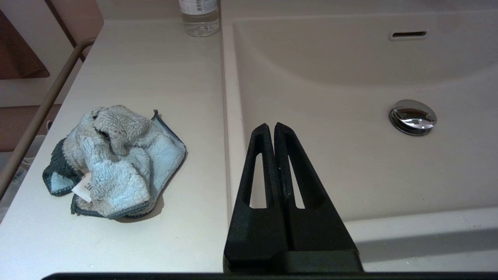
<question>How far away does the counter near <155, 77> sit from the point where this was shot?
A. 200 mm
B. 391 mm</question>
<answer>B</answer>
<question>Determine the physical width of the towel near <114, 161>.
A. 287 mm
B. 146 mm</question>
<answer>B</answer>
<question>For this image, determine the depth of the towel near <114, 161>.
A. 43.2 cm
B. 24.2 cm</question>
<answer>B</answer>
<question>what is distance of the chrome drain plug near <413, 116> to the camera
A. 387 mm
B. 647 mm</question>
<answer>A</answer>
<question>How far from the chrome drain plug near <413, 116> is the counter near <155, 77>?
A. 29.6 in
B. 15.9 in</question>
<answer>B</answer>
